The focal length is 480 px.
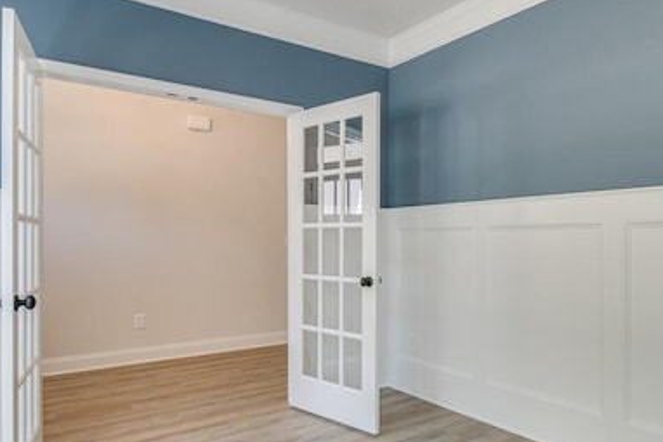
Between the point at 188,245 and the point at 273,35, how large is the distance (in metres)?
2.55

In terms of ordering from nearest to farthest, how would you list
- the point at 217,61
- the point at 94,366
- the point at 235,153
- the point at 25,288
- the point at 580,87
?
the point at 25,288 < the point at 580,87 < the point at 217,61 < the point at 94,366 < the point at 235,153

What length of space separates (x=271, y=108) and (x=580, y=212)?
2159 mm

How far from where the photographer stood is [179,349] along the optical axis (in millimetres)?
4995

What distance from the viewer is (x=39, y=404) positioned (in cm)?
258

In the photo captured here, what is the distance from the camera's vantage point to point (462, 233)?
3305mm

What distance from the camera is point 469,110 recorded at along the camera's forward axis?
3307 millimetres

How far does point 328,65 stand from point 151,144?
221 centimetres

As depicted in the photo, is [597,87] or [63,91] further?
[63,91]

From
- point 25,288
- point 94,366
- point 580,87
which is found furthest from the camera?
point 94,366

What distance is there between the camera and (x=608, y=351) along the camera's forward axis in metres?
2.43

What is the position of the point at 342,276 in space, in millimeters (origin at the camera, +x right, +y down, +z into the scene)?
(89, 374, 3235)

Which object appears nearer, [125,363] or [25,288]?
[25,288]

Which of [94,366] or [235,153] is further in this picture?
[235,153]

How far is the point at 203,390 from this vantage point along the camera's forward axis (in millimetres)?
3860

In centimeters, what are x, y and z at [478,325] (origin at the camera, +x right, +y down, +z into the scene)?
(100, 70, 317)

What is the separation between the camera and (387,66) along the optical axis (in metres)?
4.05

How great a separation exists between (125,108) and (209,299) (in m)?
2.07

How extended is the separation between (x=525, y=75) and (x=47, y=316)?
437 centimetres

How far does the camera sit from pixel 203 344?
513 centimetres

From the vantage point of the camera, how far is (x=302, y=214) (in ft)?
11.3

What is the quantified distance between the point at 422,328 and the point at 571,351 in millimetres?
1207

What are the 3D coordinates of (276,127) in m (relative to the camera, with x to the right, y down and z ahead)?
(-0.61, -1.10, 5.73)
